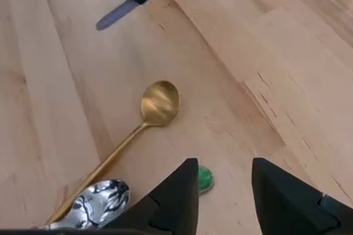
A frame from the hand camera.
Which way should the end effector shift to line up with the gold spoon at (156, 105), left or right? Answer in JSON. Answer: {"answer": "left"}
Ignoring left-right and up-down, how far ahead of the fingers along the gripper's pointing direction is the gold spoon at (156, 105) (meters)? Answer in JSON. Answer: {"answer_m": 0.142}
